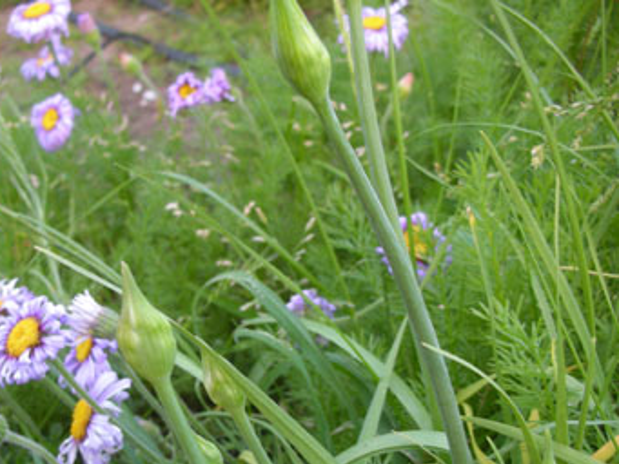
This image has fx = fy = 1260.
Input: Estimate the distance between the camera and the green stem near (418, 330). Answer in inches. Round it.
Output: 19 in
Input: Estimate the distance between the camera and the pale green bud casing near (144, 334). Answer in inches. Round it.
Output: 18 in
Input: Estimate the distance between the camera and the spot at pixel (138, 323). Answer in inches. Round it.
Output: 18 in
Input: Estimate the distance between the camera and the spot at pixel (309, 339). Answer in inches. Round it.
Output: 28 in
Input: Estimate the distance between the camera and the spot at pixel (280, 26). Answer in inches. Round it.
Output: 18 in
